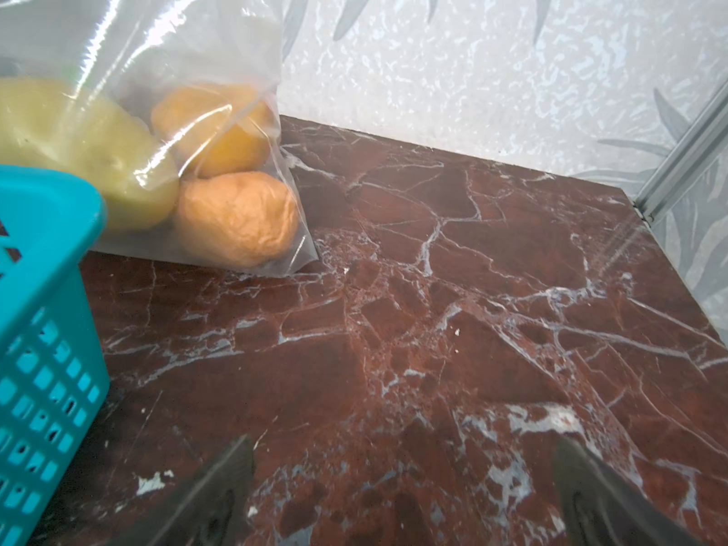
Q1. How should I move — left/right, up/down — so the gripper aims at the perforated teal basket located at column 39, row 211?
[a] left: 13.8 cm, down: 5.6 cm [b] right: 13.8 cm, up: 5.6 cm [c] right: 13.8 cm, down: 5.6 cm [d] left: 13.8 cm, up: 5.6 cm
A1. [d]

Q2. would 2 cm of forward travel leave the gripper short of the perforated teal basket
[a] Yes [b] No
A2. [a]

